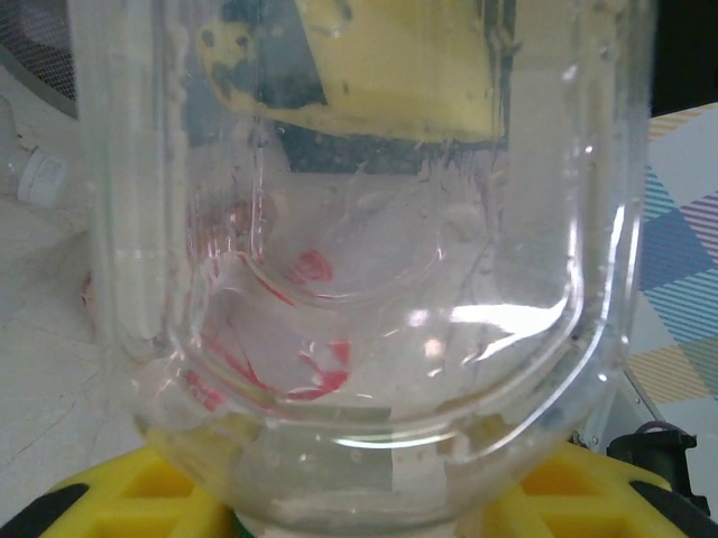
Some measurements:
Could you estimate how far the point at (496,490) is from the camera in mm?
63 mm
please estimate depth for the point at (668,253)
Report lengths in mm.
561 mm
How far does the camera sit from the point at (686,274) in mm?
558 mm
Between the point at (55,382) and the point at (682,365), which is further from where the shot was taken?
the point at (682,365)
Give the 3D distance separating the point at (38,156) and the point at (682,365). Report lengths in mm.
757 mm
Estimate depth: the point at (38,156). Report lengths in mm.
240 mm
